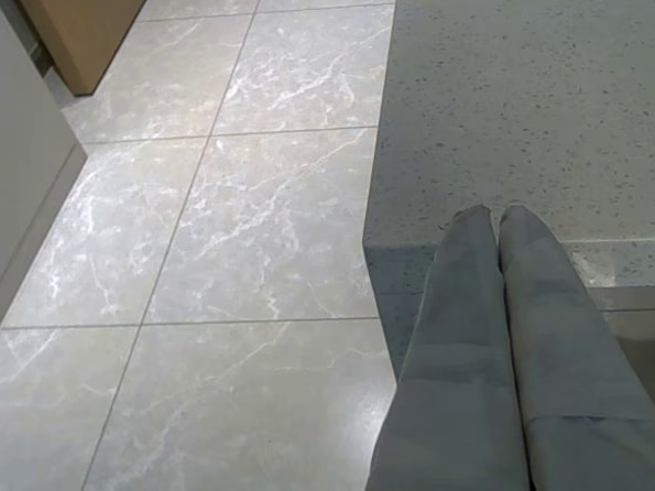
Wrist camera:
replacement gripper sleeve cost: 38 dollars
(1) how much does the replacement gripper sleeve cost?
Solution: the replacement gripper sleeve costs 38 dollars.
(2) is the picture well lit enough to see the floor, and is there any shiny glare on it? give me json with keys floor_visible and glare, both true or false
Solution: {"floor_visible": true, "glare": true}
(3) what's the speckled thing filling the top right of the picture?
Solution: it's a grey speckled surface that looks like a countertop.
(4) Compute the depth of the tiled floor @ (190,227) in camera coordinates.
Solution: 1.68 m.
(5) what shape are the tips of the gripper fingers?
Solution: they're rounded and taper in toward the ends.
